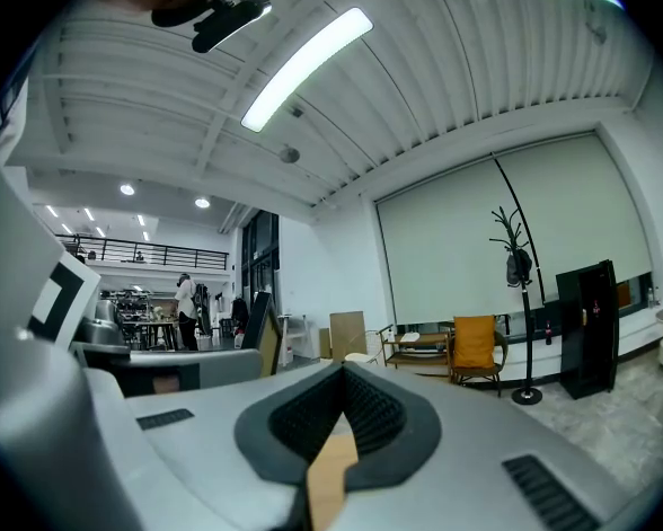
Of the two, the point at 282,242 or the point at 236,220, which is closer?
the point at 282,242

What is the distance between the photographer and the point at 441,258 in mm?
1826

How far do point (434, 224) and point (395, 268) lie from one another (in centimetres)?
77.5

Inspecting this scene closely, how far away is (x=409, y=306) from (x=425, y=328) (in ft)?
1.33

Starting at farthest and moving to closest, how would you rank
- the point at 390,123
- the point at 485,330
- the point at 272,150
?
the point at 272,150, the point at 390,123, the point at 485,330

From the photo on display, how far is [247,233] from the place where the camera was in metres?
6.14

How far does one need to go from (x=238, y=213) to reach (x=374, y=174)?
5.48m

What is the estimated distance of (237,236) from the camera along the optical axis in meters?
6.15

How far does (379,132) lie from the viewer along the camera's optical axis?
68.11 inches

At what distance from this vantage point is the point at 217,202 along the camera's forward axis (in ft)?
17.74

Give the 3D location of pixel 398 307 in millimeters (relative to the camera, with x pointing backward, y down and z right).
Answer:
(-2120, 551, 892)

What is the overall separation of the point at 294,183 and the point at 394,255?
1844 mm

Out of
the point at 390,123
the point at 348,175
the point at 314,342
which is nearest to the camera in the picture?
the point at 390,123

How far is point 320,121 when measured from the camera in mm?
1557

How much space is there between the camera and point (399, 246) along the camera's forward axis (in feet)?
7.31

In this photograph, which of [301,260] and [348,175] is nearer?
[348,175]

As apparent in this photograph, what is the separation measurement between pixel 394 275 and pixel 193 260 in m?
6.68

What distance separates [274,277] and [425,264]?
4.02m

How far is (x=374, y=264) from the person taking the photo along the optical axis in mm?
2260

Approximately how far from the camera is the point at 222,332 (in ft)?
18.85

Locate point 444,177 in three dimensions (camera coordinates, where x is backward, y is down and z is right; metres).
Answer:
(-1.876, -1.197, 1.479)

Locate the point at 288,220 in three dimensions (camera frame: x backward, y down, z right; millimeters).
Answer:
(-3959, -1074, -1031)

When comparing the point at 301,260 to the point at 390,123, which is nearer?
the point at 390,123
